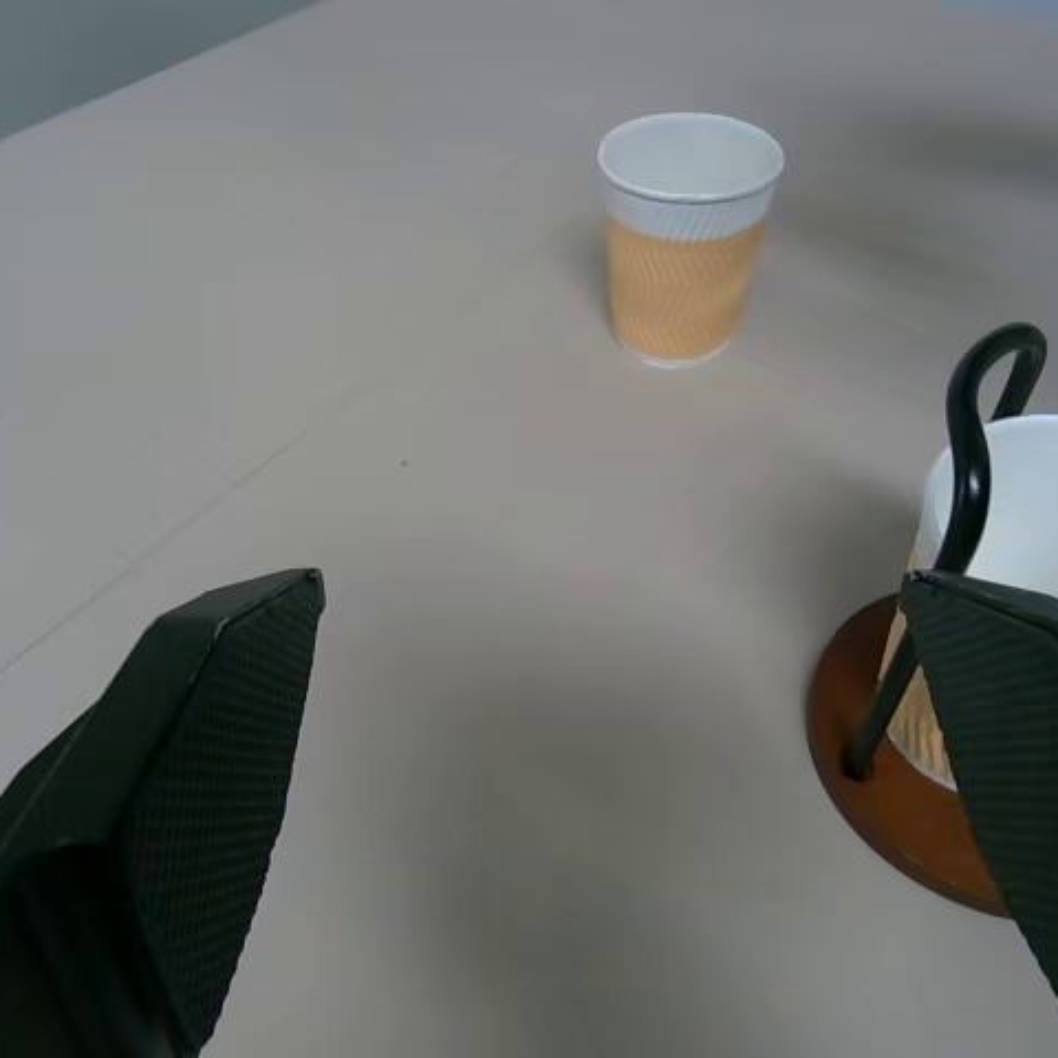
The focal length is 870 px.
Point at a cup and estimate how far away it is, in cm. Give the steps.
Pixel: (691, 177)
Edges: (691, 113), (691, 364)
Apparent size = 364 − 113 = 251 px
Actual size ≈ 10.3 cm
Depth = focal length × actual size / apparent size = 870 × 10.3 / 251 = 35.7 cm
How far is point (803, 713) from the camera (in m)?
0.266
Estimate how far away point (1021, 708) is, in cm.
8.0
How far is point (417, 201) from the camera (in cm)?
49.0
